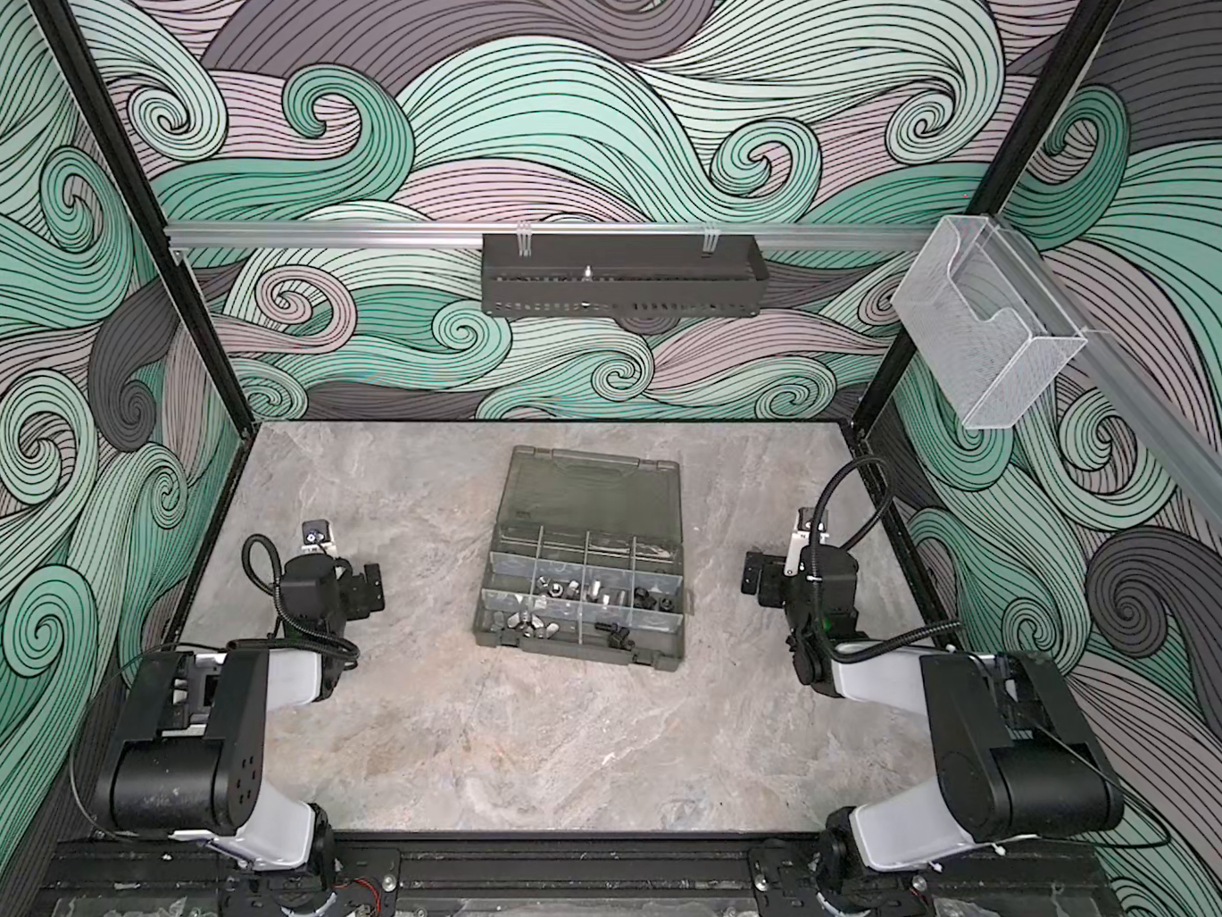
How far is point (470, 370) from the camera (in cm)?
117.8
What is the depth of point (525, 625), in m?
0.952
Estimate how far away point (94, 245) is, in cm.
84.9
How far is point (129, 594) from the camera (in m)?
0.927
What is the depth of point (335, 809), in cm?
81.2
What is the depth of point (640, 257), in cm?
97.0
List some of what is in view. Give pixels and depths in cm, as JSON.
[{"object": "black hex bolt", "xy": [618, 639], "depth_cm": 93.4}]
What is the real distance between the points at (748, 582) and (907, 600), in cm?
29.8
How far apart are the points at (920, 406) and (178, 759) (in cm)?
117.0
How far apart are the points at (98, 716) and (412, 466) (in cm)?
58.5
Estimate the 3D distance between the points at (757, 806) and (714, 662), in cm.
19.1
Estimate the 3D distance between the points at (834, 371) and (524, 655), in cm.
77.7
